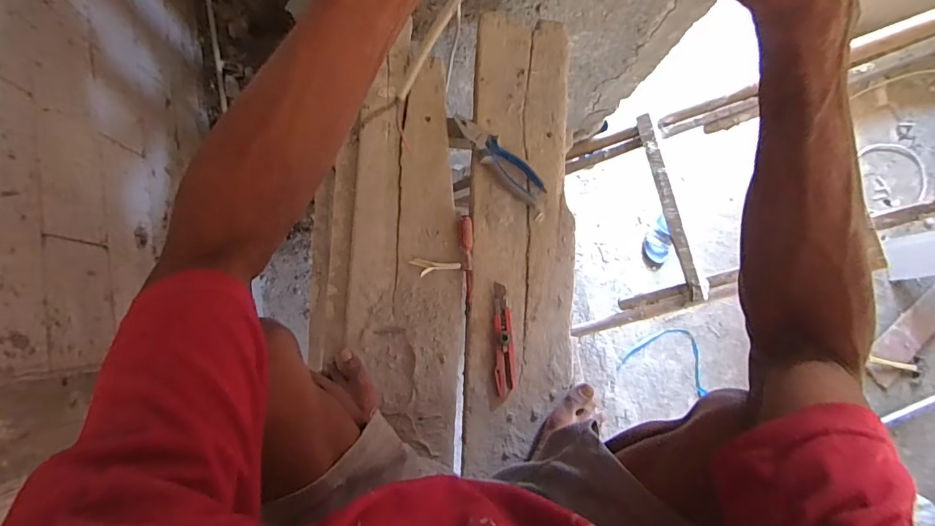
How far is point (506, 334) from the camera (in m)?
0.715
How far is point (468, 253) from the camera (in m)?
0.724
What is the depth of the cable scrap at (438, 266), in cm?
72.3
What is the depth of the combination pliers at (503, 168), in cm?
75.4
